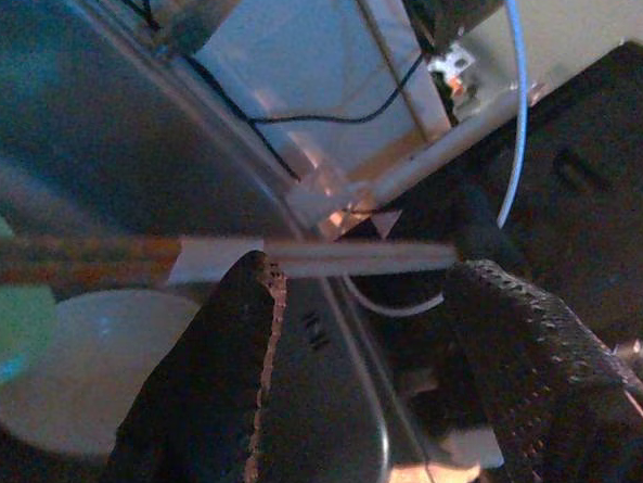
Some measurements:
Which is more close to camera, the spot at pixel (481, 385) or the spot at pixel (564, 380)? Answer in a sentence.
That would be the spot at pixel (564, 380).
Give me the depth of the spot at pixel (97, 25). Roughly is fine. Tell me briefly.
0.34m from the camera.
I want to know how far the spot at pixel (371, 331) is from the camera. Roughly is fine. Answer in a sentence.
The camera is 0.46m from the spot at pixel (371, 331).
